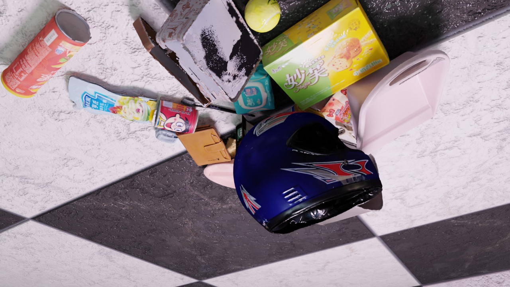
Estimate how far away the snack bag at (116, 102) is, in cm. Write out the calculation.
Edge pixels: (67, 89), (154, 115)
True size: about 21.1 cm
Size in the image = sqrt((154 - 67)^2 + (115 - 89)^2) = 91 px
Focal length: about 370 px
Distance from the camera = focal length * true size / size in the image = 370 * 21.1 / 91 = 85.8 cm
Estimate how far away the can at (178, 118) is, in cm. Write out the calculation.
Edge pixels: (155, 113), (197, 122)
True size: about 10.2 cm
Size in the image = sqrt((197 - 155)^2 + (122 - 113)^2) = 43 px
Distance from the camera = focal length * true size / size in the image = 370 * 10.2 / 43 = 87.8 cm
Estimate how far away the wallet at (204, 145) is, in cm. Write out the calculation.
Edge pixels: (176, 133), (231, 160)
True size: about 16.0 cm
Size in the image = sqrt((231 - 176)^2 + (160 - 133)^2) = 61 px
Distance from the camera = focal length * true size / size in the image = 370 * 16.0 / 61 = 97.0 cm
